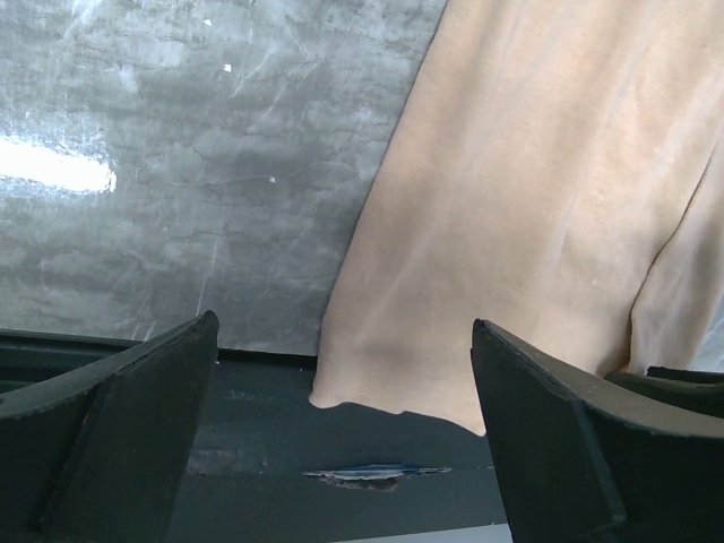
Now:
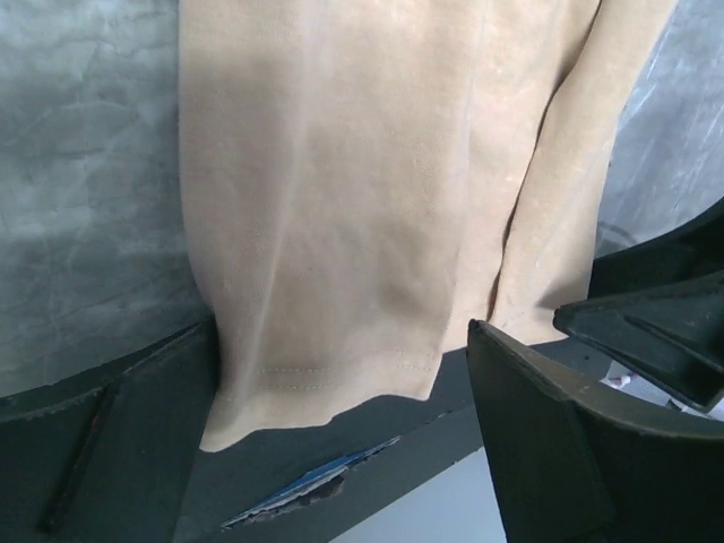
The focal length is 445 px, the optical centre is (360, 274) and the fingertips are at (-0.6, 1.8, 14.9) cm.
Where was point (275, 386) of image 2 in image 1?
[369, 369]
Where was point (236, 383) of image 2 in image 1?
[343, 350]
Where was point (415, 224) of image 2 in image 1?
[509, 290]
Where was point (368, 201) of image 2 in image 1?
[477, 264]
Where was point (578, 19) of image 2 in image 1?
[678, 175]
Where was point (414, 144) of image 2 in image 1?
[521, 233]
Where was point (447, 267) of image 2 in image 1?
[524, 331]
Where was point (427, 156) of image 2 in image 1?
[528, 244]
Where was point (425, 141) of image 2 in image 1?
[530, 233]
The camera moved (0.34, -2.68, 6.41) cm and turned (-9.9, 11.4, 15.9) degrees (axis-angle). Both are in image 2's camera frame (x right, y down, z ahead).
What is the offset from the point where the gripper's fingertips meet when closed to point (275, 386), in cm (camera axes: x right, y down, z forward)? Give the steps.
In image 1: (369, 369)
Lens distortion: small
Without the rotation = (369, 369) rotated by (9.9, -11.4, -15.9) degrees = (296, 298)
Disparity in y = 298 − 386 = -88 px
Pixels from centre = 298 − 274 = 24 px
Depth = (focal length × move down − pixels from centre × move ahead) / disparity = (445 × (-2.68) − 24 × 6.41) / (-88) = (-1192.6 − 153.84) / (-88) = -1346.44 / (-88) = 15.3 cm
Right of the camera = (x − centre x) × depth / focal length = (275 − 360) × 15.3 / 445 = -2.9 cm
Down from the camera = (y − centre y) × depth / focal length = (386 − 274) × 15.3 / 445 = 3.9 cm
From the fingertips = (right, down, depth) − fingertips = (-2.9, 3.9, 15.3) − (-0.6, 1.8, 14.9) = (-2.3, 2.1, 0.4) cm
If I closed now, would that point be between the fingertips? maybe
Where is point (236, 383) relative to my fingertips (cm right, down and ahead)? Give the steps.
In image 1: (343, 350)
Lens distortion: small
Without the rotation = (343, 350) rotated by (9.9, -11.4, -15.9) degrees = (266, 288)
Disparity in y = 288 − 383 = -95 px
Pixels from centre = 288 − 274 = 14 px
Depth = (focal length × move down − pixels from centre × move ahead) / disparity = (445 × (-2.68) − 14 × 6.41) / (-95) = (-1192.6 − 89.74) / (-95) = -1282.34 / (-95) = 13.5 cm
Right of the camera = (x − centre x) × depth / focal length = (236 − 360) × 13.5 / 445 = -3.8 cm
Down from the camera = (y − centre y) × depth / focal length = (383 − 274) × 13.5 / 445 = 3.3 cm
From the fingertips = (right, down, depth) − fingertips = (-3.8, 3.3, 13.5) − (-0.6, 1.8, 14.9) = (-3.2, 1.5, -1.4) cm
If I closed now, would that point be between the fingertips? maybe
